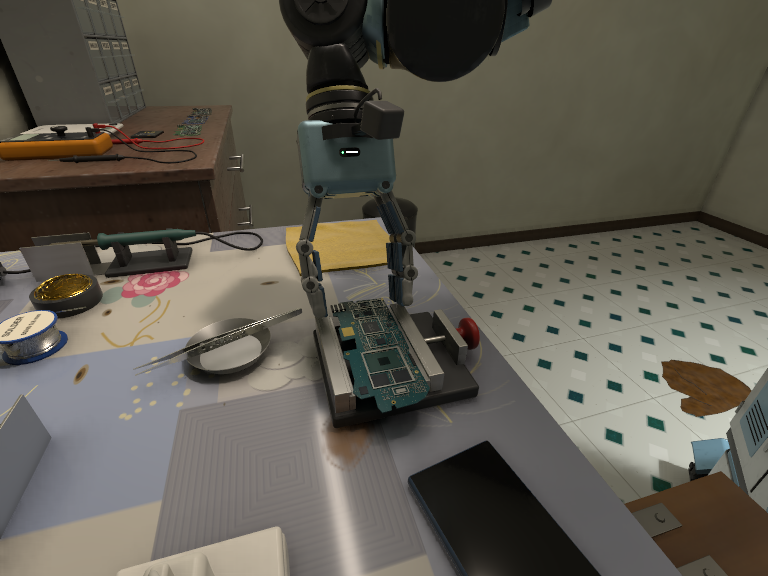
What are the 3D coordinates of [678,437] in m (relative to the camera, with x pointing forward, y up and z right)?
(1.146, -0.441, 0.870)

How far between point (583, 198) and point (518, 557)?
7.977ft

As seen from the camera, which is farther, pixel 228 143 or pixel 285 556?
pixel 228 143

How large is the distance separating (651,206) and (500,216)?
3.599ft

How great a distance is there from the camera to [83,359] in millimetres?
378

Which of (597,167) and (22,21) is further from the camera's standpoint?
(597,167)

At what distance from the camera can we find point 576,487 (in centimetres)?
27.5

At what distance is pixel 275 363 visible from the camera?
378mm

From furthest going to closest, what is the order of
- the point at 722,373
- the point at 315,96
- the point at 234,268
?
the point at 722,373
the point at 234,268
the point at 315,96

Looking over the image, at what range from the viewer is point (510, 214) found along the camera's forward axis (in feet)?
7.21

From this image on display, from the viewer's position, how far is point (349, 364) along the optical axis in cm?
35.8

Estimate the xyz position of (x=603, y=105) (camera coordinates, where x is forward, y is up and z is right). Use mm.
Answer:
(2014, 947, 1139)

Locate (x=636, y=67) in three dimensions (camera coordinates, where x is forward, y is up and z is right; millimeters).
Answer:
(1958, 1112, 1274)

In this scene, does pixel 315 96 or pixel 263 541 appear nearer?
pixel 263 541

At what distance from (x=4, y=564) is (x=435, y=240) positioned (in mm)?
2022

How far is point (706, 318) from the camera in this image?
1.67 meters

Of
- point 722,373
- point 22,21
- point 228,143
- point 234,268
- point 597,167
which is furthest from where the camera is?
point 597,167

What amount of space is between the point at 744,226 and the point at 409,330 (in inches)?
118.69

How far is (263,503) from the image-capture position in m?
0.26

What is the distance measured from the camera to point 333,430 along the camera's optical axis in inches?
12.29

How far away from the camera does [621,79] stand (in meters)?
1.97

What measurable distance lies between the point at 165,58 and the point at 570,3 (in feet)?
5.57

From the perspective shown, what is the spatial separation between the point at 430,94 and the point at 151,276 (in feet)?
5.18
